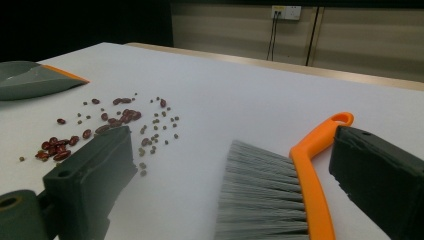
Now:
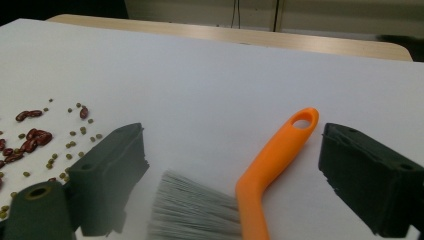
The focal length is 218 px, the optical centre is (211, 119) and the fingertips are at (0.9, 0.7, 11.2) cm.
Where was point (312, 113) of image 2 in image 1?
[348, 115]
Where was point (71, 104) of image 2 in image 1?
[152, 97]
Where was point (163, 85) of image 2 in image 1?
[222, 91]
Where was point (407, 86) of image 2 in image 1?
out of view
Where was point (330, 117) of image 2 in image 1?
[363, 122]
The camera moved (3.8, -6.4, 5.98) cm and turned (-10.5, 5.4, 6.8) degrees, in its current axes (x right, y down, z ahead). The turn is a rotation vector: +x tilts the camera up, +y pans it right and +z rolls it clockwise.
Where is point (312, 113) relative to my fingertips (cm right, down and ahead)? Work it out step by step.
Match in image 1: (348, 115)
Lens distortion: small
Without the rotation = (348, 115) rotated by (10.5, -5.4, -6.8) degrees = (320, 61)
Parallax in y = 61 - 113 = -52 px
Pixels from centre = 61 - 119 = -58 px
Depth = (focal length · move down - pixels from centre · move ahead) / parallax = (218 · (-6.4) - (-58) · 5.98) / (-52) = (-1395.2 - (-346.84)) / (-52) = -1048.36 / (-52) = 20.2 cm
Right of the camera = (x - centre x) · depth / focal length = (312 - 211) · 20.2 / 218 = 9.4 cm
Down from the camera = (y - centre y) · depth / focal length = (113 - 119) · 20.2 / 218 = -0.6 cm
From the fingertips = (right, down, depth) - fingertips = (9.4, -0.6, 20.2) - (0.9, 0.7, 11.2) = (8.5, -1.3, 9.0) cm
Between the fingers? no
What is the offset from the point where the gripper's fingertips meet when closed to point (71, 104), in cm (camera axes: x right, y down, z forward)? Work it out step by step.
Match in image 1: (152, 97)
Lens distortion: small
Without the rotation = (152, 97) rotated by (10.5, -5.4, -6.8) degrees = (122, 63)
Parallax in x = 122 - 71 = 51 px
Pixels from centre = 122 - 211 = -89 px
Depth = (focal length · move right - pixels from centre · move ahead) / parallax = (218 · 3.8 - (-89) · 5.98) / 51 = (828.4 - (-532.22)) / 51 = 1360.62 / 51 = 26.7 cm
Right of the camera ≈ -17.3 cm
Down from the camera ≈ -1.9 cm
From the fingertips = (right, down, depth) - fingertips = (-17.3, -1.9, 26.7) - (0.9, 0.7, 11.2) = (-18.2, -2.6, 15.5) cm
Between the fingers? no
